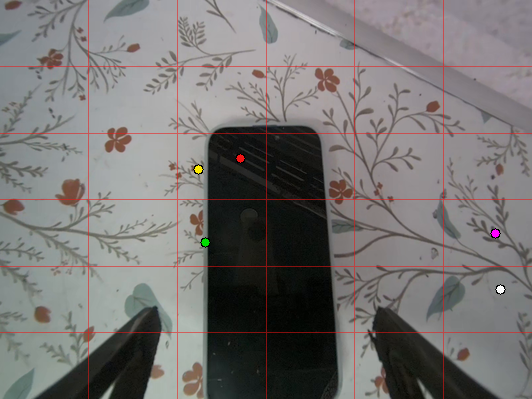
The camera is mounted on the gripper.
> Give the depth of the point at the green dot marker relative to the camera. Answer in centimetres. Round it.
~13 cm
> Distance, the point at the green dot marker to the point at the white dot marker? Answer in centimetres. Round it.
~19 cm
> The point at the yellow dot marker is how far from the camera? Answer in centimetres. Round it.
~14 cm
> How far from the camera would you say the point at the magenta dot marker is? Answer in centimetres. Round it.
~15 cm
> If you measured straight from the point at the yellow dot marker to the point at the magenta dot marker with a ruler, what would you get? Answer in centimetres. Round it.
~20 cm
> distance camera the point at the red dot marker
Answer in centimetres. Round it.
~14 cm
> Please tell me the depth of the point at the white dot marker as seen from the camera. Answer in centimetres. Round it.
~14 cm
